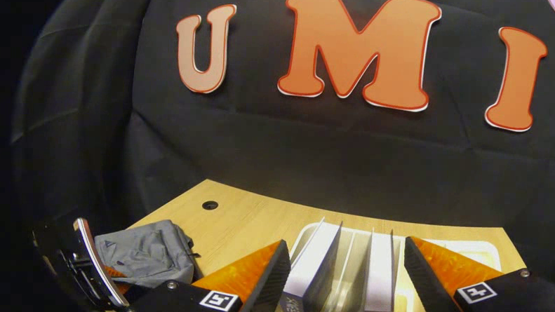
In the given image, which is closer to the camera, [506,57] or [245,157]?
[506,57]

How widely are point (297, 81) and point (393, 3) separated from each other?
0.302m

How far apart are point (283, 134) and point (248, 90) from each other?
0.168 metres

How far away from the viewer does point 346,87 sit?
44.9 centimetres

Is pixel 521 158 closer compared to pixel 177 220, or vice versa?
pixel 521 158

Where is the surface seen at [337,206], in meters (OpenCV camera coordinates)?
(0.170, 0.169, 0.624)

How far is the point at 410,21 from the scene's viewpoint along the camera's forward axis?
31.4 centimetres

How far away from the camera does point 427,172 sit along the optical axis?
1.464 feet

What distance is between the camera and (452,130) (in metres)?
0.371

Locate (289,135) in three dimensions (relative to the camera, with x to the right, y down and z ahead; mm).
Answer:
(30, -60, 585)

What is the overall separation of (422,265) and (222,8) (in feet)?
2.420

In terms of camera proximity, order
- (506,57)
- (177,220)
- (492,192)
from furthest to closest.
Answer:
(177,220) > (492,192) > (506,57)

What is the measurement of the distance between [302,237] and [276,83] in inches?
15.85

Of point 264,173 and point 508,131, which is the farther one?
point 264,173

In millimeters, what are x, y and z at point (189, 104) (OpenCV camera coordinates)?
(-312, -191, 713)

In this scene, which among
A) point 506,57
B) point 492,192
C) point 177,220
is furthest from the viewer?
point 177,220

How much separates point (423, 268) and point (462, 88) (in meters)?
0.439

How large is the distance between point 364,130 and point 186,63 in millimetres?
608

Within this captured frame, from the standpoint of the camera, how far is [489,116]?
0.308 meters

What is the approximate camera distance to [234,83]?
595mm

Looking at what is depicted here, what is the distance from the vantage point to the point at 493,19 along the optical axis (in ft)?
0.690

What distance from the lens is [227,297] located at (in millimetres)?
78

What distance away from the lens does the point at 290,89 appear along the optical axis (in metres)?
0.520
